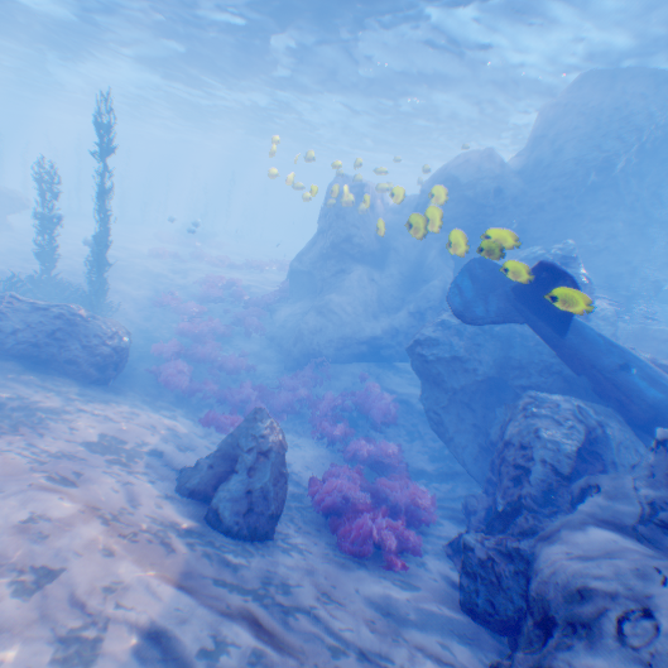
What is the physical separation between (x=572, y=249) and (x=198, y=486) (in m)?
13.0

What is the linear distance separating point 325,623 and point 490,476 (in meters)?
6.68

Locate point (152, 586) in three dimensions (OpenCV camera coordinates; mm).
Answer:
(-1902, 2611, 4333)

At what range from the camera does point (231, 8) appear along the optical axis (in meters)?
16.5

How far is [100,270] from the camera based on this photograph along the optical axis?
15.1 meters

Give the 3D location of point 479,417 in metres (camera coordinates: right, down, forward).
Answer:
(4.18, 2.36, 12.07)

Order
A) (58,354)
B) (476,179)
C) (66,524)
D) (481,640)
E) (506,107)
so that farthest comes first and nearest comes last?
1. (506,107)
2. (476,179)
3. (58,354)
4. (481,640)
5. (66,524)

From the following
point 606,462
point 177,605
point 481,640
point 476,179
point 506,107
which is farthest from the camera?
point 506,107

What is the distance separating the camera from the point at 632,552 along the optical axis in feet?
16.0

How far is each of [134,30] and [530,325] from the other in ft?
82.3

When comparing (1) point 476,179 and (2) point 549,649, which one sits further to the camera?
(1) point 476,179

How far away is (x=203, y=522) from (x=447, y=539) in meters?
5.22

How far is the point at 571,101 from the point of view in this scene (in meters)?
17.1

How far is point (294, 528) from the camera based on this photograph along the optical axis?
795 centimetres

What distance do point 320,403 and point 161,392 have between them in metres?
5.43

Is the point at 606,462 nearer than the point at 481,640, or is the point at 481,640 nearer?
the point at 481,640

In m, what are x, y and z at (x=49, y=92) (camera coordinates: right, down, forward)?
(-31.06, -26.40, 41.27)

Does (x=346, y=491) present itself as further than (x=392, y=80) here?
No

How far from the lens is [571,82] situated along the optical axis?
17.9 meters

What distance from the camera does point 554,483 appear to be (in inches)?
285

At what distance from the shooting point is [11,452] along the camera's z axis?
20.3 ft

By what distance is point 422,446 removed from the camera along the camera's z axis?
13414 millimetres

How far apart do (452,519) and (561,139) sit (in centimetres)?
1596
